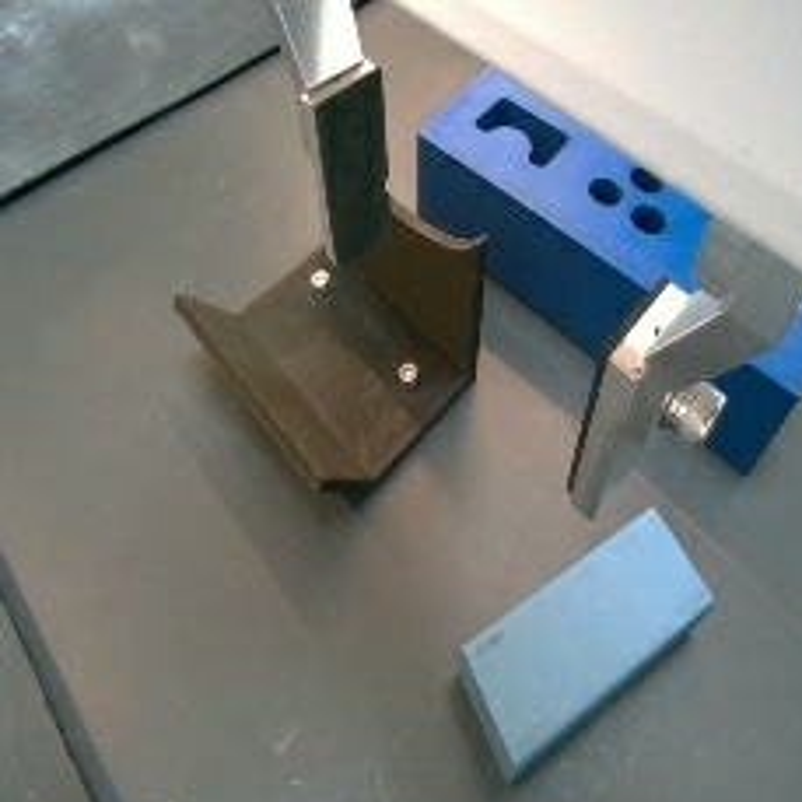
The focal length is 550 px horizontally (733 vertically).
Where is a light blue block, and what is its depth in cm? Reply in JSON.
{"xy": [537, 674], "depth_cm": 21.0}
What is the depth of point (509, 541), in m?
0.263
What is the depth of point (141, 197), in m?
0.369
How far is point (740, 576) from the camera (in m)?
0.256
